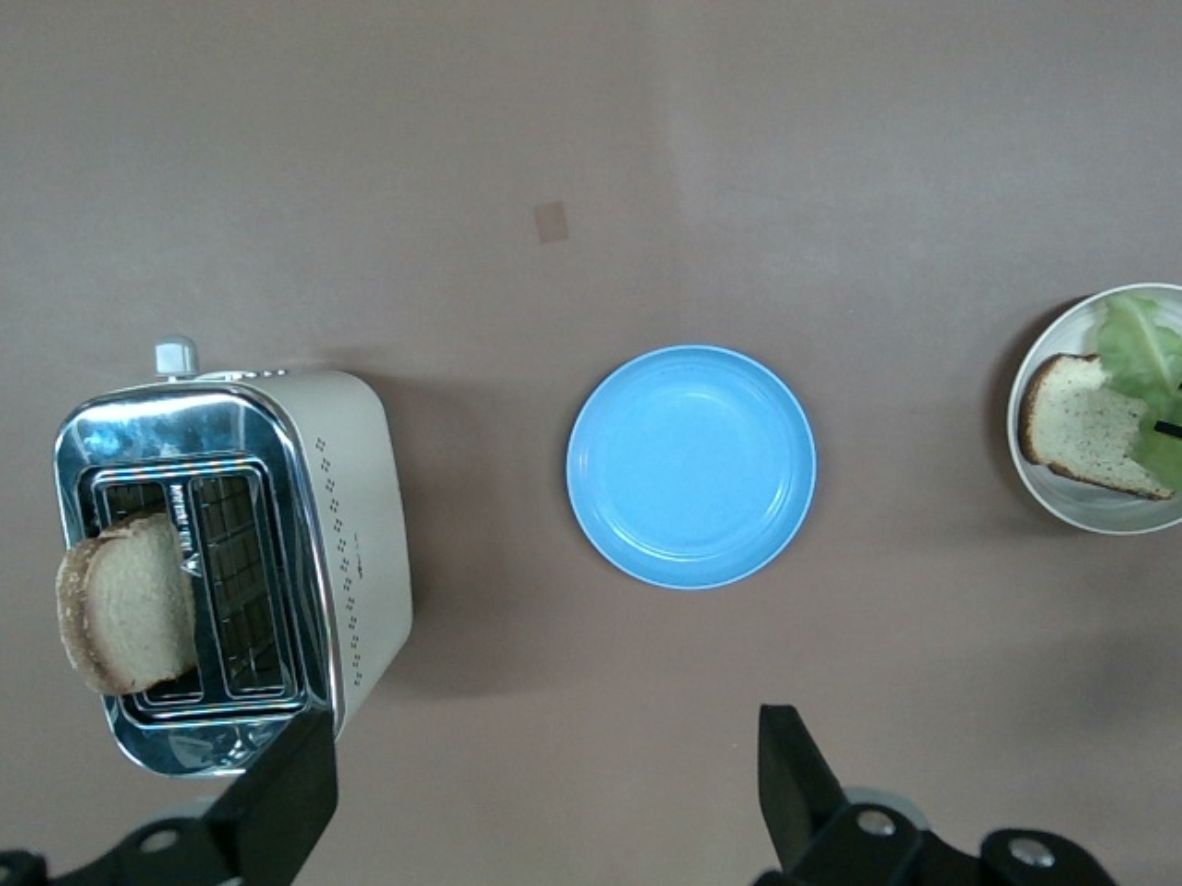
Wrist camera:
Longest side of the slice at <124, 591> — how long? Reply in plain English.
The span of the slice at <124, 591> along its longest direction is 97 mm.
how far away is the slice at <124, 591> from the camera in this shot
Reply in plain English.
The distance from the camera to the slice at <124, 591> is 404 mm.
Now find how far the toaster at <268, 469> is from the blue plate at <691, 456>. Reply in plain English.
Measured point to point, the blue plate at <691, 456> and the toaster at <268, 469> are 317 mm apart.
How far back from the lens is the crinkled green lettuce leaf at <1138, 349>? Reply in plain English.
The distance between the lens and the crinkled green lettuce leaf at <1138, 349> is 554 mm.
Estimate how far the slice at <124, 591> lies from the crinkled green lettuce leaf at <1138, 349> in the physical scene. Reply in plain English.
Taking depth into account, the crinkled green lettuce leaf at <1138, 349> and the slice at <124, 591> are 726 mm apart.
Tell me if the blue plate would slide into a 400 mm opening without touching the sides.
Yep.
